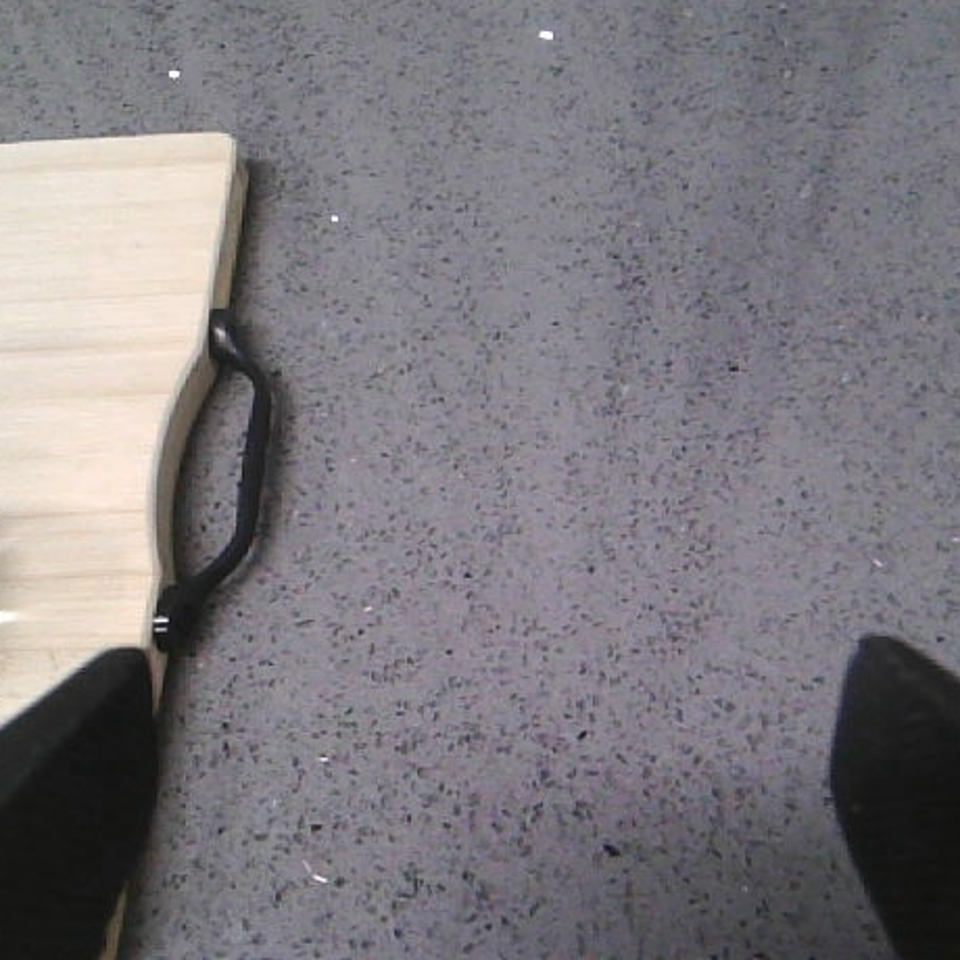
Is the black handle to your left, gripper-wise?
Yep
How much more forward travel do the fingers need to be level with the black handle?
14.6 cm
